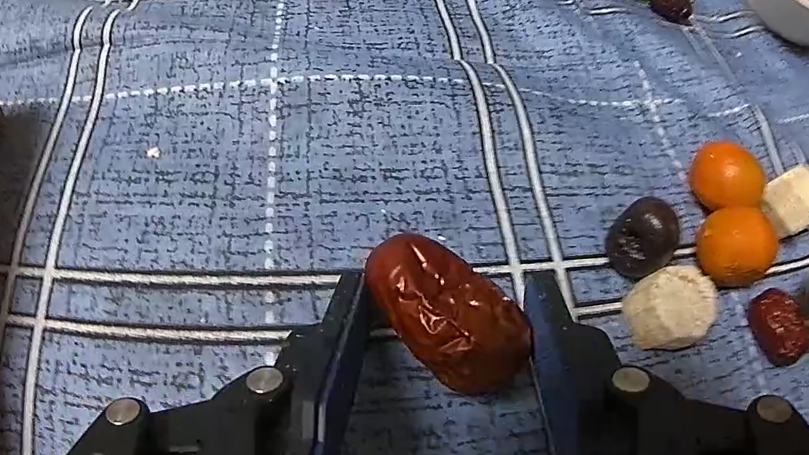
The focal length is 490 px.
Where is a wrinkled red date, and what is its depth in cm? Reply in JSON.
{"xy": [451, 327], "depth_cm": 10.4}
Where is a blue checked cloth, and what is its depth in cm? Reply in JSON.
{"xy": [292, 100], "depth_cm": 16.1}
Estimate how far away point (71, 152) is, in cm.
12.9
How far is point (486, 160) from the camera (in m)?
0.164
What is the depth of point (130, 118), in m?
0.143
